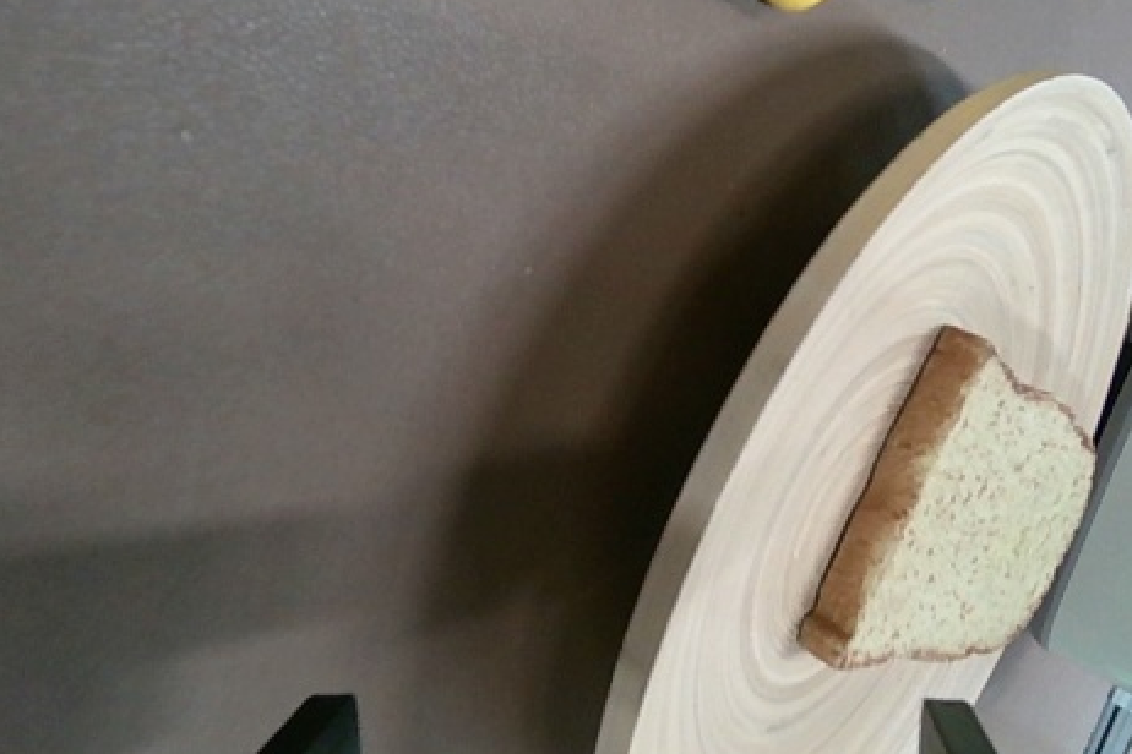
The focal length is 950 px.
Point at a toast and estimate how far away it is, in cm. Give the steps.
Location: (959, 507)
Edges: (897, 659), (1028, 385)
Span in pixels = sqrt((1028 - 897)^2 + (659 - 385)^2) = 304 px
True span: about 10.5 cm
Depth = focal length * true span / span in pixels = 950 * 10.5 / 304 = 32.8 cm
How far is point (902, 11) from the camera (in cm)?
24.9
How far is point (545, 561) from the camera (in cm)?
21.2
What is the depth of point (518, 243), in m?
0.174
